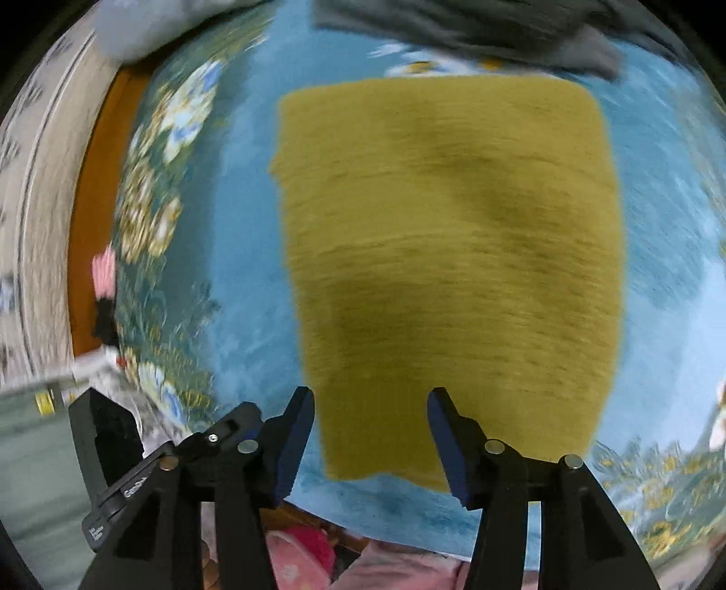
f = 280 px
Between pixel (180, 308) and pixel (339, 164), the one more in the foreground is pixel (339, 164).
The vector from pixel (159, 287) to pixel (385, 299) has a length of 38.7cm.
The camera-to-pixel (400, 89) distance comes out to 16.8cm.
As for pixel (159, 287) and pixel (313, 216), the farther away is pixel (159, 287).
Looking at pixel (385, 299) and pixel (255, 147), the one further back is pixel (255, 147).
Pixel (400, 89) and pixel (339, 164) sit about 8.5cm from each other.
